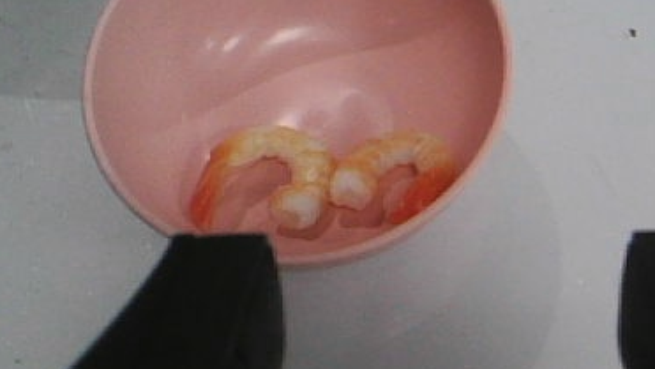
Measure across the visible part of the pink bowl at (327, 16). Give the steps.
Physical span ≈ 13.1 cm
Edges: (99, 23), (496, 125)
Span in pixels = sqrt((496 - 99)^2 + (125 - 23)^2) = 410 px
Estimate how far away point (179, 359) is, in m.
0.09
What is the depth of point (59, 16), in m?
0.35
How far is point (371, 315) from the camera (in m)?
0.29
